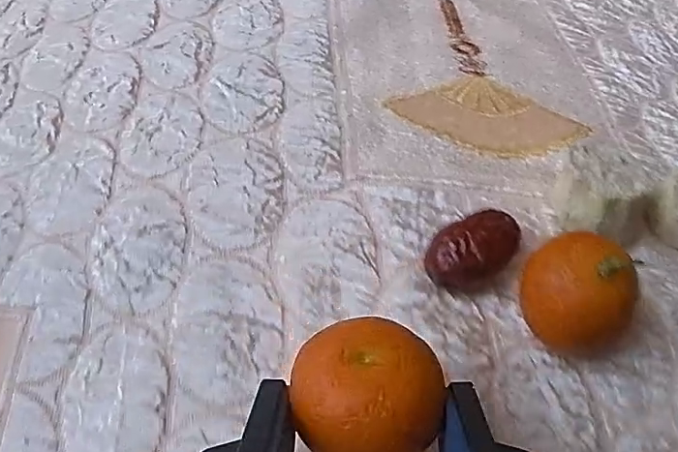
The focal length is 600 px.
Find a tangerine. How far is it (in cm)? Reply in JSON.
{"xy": [368, 385], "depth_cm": 10.7}
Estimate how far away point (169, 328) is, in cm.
15.2
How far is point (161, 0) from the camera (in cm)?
23.7
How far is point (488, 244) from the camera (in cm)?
16.0
